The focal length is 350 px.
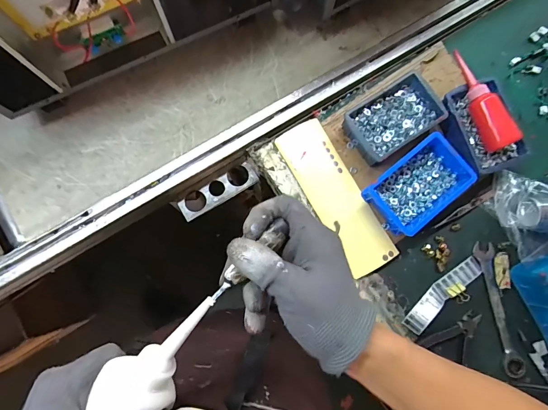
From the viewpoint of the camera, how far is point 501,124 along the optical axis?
0.523 metres

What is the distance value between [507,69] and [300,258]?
611 mm

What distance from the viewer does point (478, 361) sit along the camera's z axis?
1.730 ft

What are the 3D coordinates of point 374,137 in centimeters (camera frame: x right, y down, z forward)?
(15.9, -10.8, 55.3)

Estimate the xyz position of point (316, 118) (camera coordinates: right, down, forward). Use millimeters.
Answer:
(72, -146, 586)

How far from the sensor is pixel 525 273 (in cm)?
53.5

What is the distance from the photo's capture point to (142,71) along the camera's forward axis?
597mm

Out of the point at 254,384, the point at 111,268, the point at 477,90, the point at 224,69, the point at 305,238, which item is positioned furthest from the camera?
the point at 111,268

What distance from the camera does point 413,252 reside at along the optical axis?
0.563 m

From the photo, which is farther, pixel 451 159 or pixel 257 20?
pixel 257 20

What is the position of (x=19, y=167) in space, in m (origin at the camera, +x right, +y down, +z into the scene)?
(-0.416, -0.062, 0.572)

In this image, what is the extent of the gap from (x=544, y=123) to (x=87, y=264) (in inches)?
51.25

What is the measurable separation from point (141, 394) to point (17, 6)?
488mm

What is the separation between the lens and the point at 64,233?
0.569 metres

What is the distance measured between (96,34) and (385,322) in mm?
617

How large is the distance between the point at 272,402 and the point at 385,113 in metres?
0.445

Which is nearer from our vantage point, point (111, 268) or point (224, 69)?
point (224, 69)

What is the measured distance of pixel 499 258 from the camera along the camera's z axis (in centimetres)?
56.0

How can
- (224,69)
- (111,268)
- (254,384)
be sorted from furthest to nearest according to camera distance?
(111,268) → (224,69) → (254,384)

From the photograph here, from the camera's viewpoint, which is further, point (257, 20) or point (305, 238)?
point (257, 20)

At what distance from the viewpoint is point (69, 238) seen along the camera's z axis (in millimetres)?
569

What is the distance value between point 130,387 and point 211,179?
41.7cm

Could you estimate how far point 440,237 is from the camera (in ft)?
1.823
